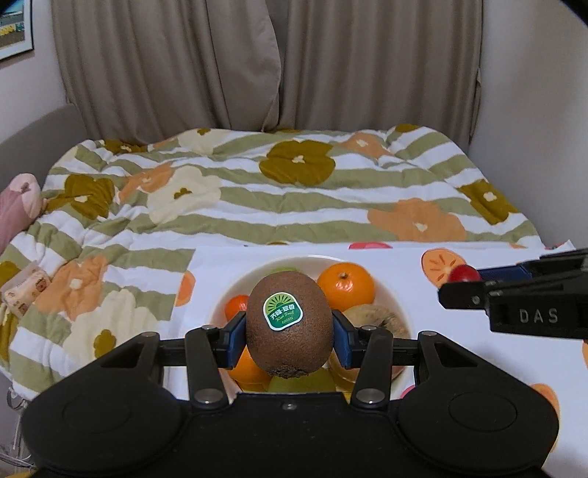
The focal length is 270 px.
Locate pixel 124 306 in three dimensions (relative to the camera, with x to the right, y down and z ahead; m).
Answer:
(-0.374, 0.118, 0.532)

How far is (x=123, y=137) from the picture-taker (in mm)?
1203

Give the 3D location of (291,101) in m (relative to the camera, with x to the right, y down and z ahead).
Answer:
(0.008, -0.685, 1.095)

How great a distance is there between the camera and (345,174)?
0.82 meters

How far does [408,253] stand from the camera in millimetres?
364

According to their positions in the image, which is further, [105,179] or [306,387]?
[105,179]

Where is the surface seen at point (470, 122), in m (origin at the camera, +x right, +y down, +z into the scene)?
(0.963, -0.704, 1.098)

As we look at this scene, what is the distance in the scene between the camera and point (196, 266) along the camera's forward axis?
35.6 centimetres

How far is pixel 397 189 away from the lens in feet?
2.56

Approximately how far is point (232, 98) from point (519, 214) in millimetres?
1206

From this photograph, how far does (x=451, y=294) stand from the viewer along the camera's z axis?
160mm

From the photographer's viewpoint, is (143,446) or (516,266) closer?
(143,446)

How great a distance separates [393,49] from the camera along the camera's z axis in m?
0.94

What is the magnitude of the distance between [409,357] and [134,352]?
106 mm

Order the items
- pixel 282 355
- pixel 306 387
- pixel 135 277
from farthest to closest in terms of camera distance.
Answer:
pixel 135 277 → pixel 306 387 → pixel 282 355

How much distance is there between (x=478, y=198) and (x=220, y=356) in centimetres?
100.0

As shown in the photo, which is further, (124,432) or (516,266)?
(516,266)

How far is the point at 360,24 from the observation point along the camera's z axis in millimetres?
868

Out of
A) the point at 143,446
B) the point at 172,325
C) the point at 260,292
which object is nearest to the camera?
the point at 143,446

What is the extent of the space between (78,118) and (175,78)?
63.5 cm

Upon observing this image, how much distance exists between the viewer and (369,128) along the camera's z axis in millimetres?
1250

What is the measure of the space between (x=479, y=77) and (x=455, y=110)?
0.840 ft

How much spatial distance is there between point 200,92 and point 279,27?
0.47 meters
